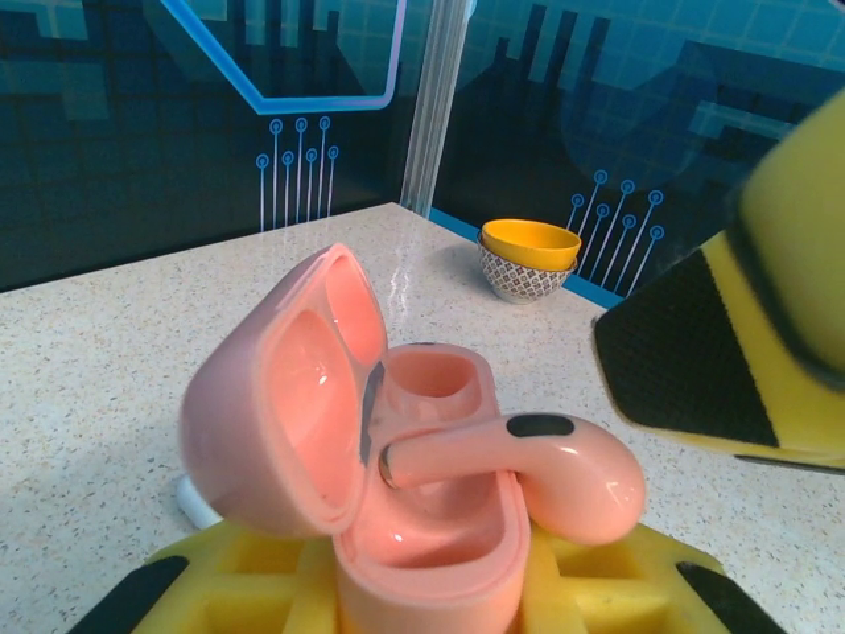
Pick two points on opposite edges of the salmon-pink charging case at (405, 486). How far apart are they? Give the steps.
True span ≈ 4.2 cm
Edge pixels: (236, 329), (520, 594)
Span in the image = √((520 - 236)² + (594 - 329)²) = 388 px
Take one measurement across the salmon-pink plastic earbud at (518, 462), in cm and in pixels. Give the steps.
True span ≈ 2.7 cm
Edge pixels: (425, 434), (644, 501)
Span in the image = √((644 - 425)² + (501 - 434)²) = 229 px
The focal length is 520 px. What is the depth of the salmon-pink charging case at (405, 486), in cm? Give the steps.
Distance = focal length × true span / span in the image = 520 × 4.2 / 388 = 5.6 cm
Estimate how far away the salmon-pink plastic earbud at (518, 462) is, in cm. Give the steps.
Distance = focal length × true span / span in the image = 520 × 2.7 / 229 = 6.1 cm
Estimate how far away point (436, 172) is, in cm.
80.5
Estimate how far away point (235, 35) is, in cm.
51.4
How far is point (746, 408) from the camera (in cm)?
6.7
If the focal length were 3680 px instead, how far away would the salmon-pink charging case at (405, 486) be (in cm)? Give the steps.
Distance = focal length × true span / span in the image = 3680 × 4.2 / 388 = 39.8 cm
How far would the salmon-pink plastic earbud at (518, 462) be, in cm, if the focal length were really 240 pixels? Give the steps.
Distance = focal length × true span / span in the image = 240 × 2.7 / 229 = 2.8 cm
